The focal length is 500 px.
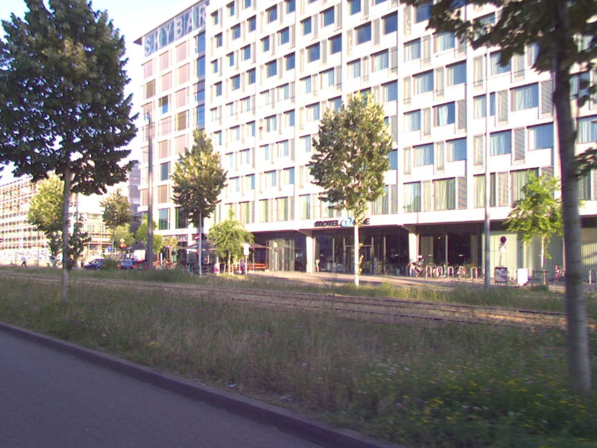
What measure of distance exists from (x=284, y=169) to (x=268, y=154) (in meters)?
2.80

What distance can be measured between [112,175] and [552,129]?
31217mm

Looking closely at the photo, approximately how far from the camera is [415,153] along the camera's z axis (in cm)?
4162

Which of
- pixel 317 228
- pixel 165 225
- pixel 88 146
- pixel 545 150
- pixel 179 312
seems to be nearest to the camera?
pixel 179 312

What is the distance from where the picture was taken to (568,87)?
4275 mm

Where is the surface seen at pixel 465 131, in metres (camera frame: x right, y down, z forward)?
(12.20, -6.60, 38.45)

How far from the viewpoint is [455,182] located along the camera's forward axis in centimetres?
3864

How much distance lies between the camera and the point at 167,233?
68.0m

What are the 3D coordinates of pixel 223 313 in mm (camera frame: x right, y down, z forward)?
(-1406, 1621, 9253)

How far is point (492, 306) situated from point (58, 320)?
10.6m

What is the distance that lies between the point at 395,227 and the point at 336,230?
20.3 feet

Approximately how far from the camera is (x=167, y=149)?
69345 mm

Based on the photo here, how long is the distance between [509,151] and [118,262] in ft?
91.4

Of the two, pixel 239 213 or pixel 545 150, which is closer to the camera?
pixel 545 150

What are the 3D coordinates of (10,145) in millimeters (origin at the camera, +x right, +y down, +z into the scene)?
(-6451, -1708, 10872)

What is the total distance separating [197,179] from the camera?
26334 mm

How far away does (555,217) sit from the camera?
27.8 m

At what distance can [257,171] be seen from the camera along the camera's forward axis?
53.4 metres

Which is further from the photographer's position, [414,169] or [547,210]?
[414,169]

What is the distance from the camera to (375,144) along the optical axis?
18574 mm

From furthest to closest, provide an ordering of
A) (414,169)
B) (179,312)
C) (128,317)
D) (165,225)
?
1. (165,225)
2. (414,169)
3. (179,312)
4. (128,317)

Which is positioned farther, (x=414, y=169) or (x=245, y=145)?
(x=245, y=145)

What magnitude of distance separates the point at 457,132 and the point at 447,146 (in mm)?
1332
